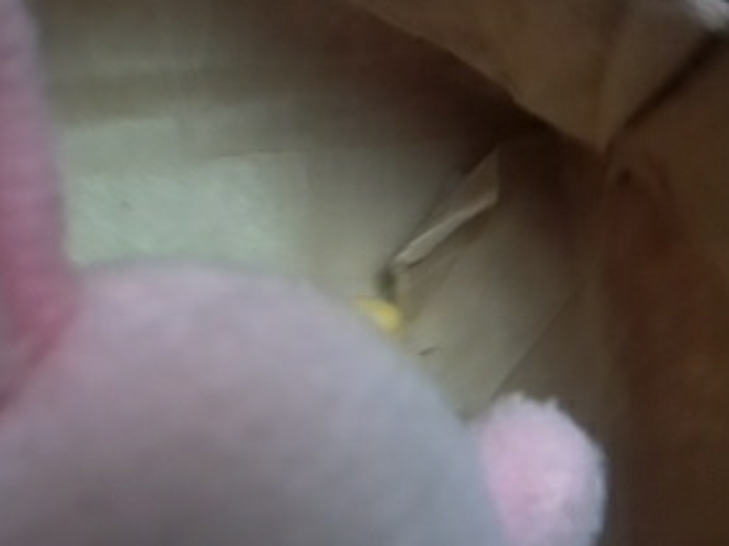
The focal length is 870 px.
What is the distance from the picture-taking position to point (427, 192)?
0.219m

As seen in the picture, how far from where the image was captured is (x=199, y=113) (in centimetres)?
19.7

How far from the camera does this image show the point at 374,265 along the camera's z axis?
21.6 centimetres

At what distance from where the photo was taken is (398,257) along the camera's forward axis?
21.7cm

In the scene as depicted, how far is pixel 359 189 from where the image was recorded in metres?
0.214

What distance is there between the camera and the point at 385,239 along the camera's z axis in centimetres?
21.6

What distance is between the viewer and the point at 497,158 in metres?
0.222
